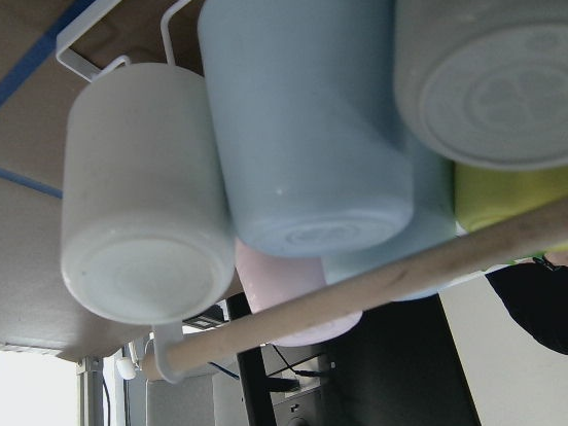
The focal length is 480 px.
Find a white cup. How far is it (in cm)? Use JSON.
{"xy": [147, 213], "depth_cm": 14.1}
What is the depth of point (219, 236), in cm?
14.9
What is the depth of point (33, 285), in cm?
52.2
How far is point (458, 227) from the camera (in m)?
0.210
